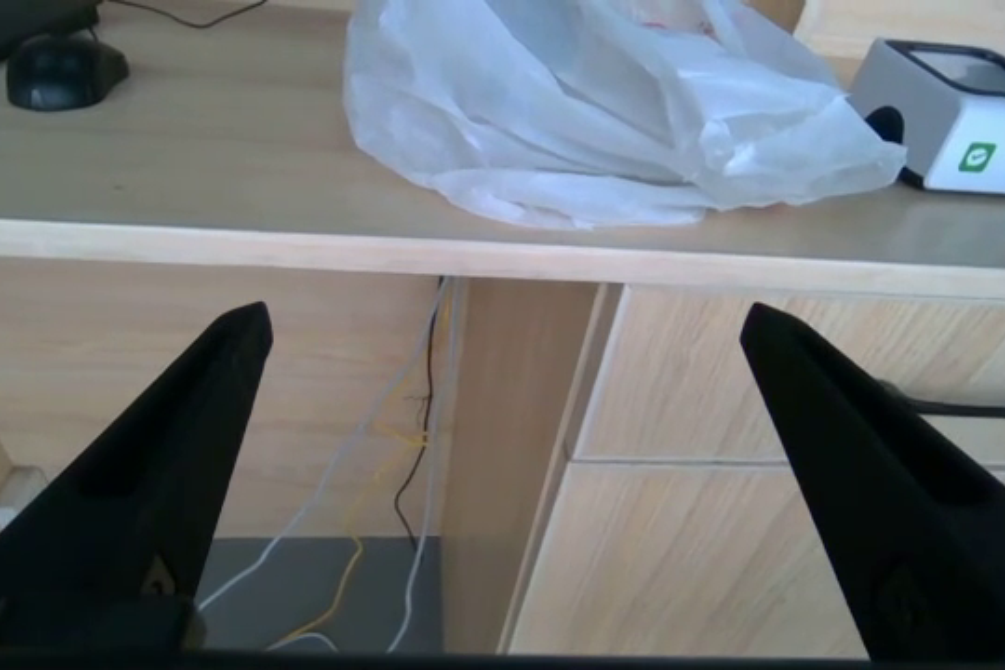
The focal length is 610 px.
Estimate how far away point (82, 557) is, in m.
0.068
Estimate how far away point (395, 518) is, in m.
1.110
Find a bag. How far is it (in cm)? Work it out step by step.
Pixel: (598, 112)
Edges: (347, 114), (857, 114)
Apparent size = 857 - 347 = 510 px
True size ≈ 24.3 cm
Distance from the camera = focal length × true size / apparent size = 610 × 24.3 / 510 = 29.1 cm
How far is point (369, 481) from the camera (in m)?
1.046
